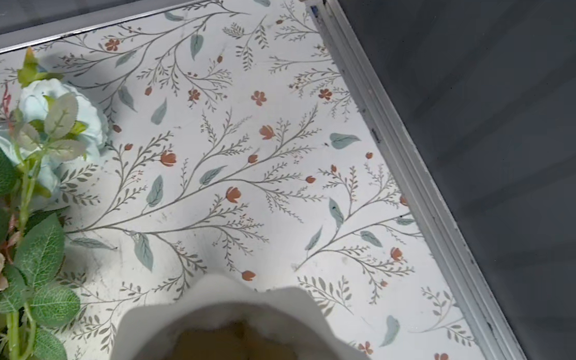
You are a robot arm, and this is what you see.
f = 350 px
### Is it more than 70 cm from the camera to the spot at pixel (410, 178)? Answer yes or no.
no

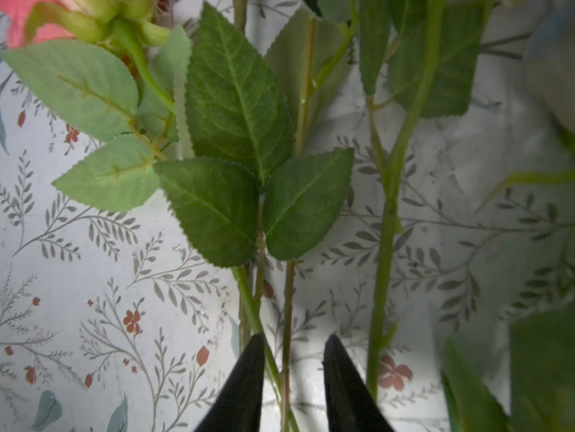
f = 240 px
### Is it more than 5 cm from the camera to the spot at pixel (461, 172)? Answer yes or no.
yes

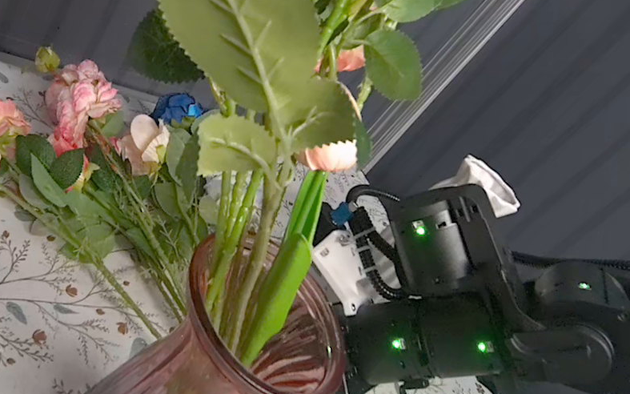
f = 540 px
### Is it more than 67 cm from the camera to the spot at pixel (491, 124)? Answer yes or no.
yes

